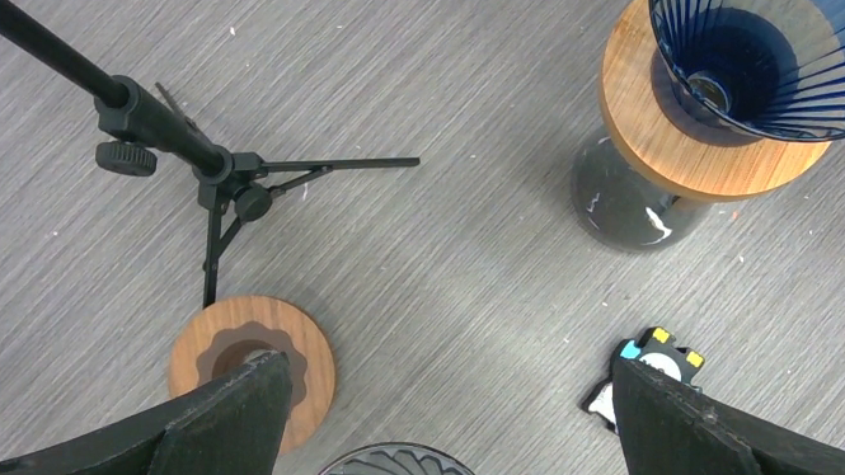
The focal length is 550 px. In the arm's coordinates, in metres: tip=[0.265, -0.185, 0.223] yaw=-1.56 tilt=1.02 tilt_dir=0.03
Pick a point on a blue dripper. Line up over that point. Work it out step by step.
Blue dripper: pixel (797, 55)
Going straight down, the gripper lands at: (466, 373)
Offset right in the image ≈ 0.135 m
Offset up in the image ≈ 0.124 m
Image right, in the arm's axes = (cos(yaw), sin(yaw)) = (cos(-1.56), sin(-1.56)) = (0.011, -1.000)
Image up, in the arm's axes = (-sin(yaw), cos(yaw)) = (1.000, 0.011)
Move = offset right * image right + offset up * image up = 0.135 * (0.011, -1.000) + 0.124 * (1.000, 0.011) = (0.125, -0.134) m
Target = tip + move = (0.265, -0.185) + (0.125, -0.134) = (0.390, -0.319) m
Length of the move = sqrt(0.125^2 + (-0.134)^2) = 0.183 m
Lined up to begin with (within 0.02 m)? 0.183 >= 0.02, so no
